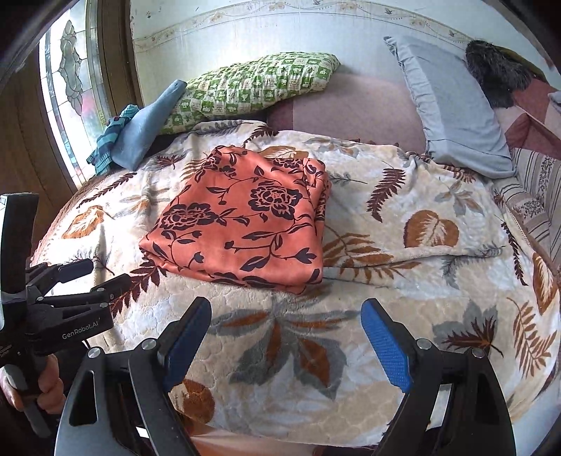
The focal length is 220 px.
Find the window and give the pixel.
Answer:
(70, 81)

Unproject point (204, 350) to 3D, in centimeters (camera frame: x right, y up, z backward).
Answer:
(-8.6, -12.0, -20.2)

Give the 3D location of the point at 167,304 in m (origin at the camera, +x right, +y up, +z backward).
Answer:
(-0.148, -0.082, -0.236)

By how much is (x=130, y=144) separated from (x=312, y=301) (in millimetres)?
657

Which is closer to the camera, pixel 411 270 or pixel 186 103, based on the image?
pixel 411 270

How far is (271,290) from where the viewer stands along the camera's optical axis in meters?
0.250

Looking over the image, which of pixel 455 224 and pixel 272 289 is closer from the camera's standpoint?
pixel 272 289

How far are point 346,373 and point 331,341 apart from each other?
4.0 cm

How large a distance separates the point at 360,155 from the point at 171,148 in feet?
1.810

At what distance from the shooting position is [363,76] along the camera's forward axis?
0.571m

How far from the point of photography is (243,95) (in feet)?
1.732

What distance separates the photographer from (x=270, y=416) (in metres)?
0.158

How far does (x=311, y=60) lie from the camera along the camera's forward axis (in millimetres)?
483

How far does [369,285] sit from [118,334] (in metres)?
0.338

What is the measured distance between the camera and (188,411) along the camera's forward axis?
15.5 cm

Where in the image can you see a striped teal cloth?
[108,140]

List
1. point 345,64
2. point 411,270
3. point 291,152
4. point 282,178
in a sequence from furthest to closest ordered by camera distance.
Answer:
point 345,64
point 291,152
point 282,178
point 411,270

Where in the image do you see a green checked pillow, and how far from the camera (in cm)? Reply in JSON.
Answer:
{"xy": [252, 87], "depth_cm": 51.6}

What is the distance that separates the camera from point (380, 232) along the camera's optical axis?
33.5cm

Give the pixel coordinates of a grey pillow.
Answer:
(455, 105)

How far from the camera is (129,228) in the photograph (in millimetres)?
321

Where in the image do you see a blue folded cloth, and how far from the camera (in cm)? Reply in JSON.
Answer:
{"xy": [143, 129], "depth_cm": 48.5}
